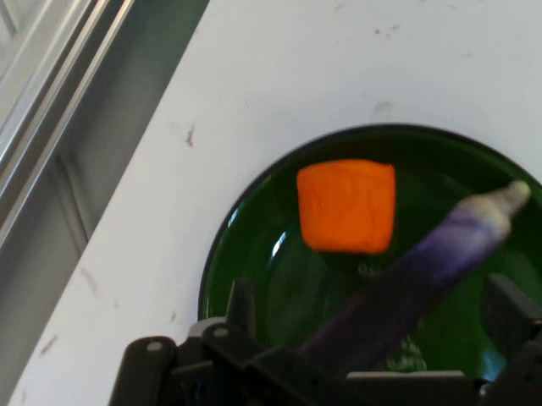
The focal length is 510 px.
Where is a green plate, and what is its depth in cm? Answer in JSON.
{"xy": [245, 254], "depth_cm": 34.3}
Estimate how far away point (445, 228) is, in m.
0.291
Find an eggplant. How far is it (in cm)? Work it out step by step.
Location: (423, 271)
Edges: (401, 256), (437, 294)
Apparent size = sqrt((437 - 401)^2 + (294 - 256)^2) = 52 px
True size: about 2.8 cm
Depth = focal length * true size / apparent size = 510 * 2.8 / 52 = 27.5 cm
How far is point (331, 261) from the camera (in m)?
0.338
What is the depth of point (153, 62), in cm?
71.6
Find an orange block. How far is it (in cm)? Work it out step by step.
Location: (347, 206)
Edges: (298, 206), (395, 206)
Apparent size = 395 - 298 = 97 px
True size: about 5.6 cm
Depth = focal length * true size / apparent size = 510 * 5.6 / 97 = 29.4 cm
